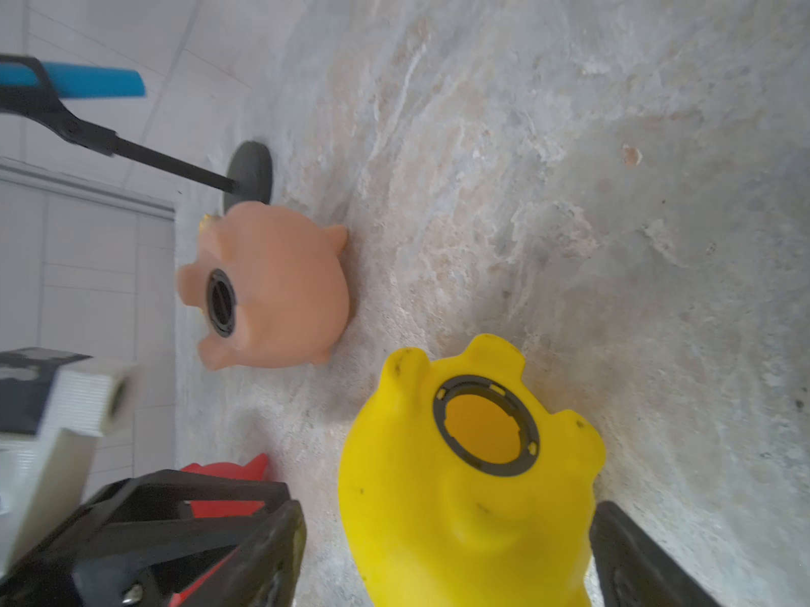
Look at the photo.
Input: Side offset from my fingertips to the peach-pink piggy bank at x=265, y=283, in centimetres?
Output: For the peach-pink piggy bank at x=265, y=283: 12.0 cm to the left.
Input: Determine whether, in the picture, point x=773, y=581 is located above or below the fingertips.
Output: Point x=773, y=581 appears below the fingertips in the picture.
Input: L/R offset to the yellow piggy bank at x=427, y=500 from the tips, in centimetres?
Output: It's 0.6 cm to the left.
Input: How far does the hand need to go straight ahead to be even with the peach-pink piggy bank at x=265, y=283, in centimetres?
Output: Approximately 14.6 cm.
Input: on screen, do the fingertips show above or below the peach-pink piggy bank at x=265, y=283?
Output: In the photo, the fingertips are below the peach-pink piggy bank at x=265, y=283.
